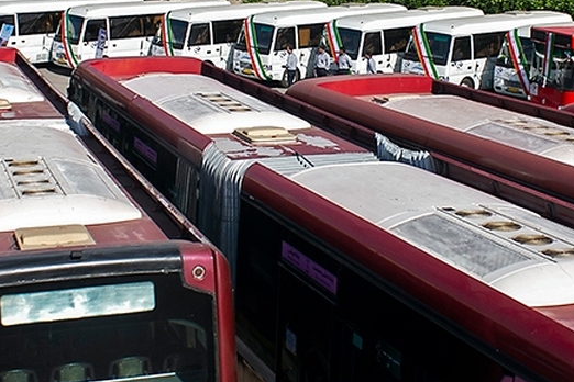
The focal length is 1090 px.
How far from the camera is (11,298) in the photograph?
5.34 meters

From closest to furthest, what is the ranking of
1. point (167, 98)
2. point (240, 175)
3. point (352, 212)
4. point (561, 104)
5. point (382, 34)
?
1. point (352, 212)
2. point (240, 175)
3. point (167, 98)
4. point (561, 104)
5. point (382, 34)

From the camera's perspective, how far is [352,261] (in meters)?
6.31

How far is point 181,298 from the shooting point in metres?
5.59

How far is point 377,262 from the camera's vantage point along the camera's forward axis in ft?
19.8

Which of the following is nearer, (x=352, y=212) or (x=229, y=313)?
(x=229, y=313)

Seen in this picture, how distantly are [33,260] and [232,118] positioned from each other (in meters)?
4.88

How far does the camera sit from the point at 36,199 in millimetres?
6559

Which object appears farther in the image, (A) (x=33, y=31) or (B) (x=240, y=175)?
(A) (x=33, y=31)

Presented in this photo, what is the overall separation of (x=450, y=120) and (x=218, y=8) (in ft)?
64.6

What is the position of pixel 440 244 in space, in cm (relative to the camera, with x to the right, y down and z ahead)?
(84, 29, 605)

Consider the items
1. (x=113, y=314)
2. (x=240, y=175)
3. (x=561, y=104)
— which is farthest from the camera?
(x=561, y=104)

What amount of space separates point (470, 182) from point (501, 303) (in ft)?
10.7

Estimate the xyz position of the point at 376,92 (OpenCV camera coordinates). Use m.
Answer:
(1.05, -1.15, 12.72)

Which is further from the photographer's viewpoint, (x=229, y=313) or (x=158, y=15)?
(x=158, y=15)

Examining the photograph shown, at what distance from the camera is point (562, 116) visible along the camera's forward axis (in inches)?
419

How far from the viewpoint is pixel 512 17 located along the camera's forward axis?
27.0 metres

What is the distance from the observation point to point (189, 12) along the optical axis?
2889 cm

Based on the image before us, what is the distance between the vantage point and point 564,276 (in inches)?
211

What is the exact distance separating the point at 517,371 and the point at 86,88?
9.73m

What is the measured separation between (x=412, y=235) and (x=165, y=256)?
1.52m

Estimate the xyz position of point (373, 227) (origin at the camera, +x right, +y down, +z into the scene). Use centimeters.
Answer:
(50, 21, 638)

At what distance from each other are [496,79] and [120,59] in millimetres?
12359
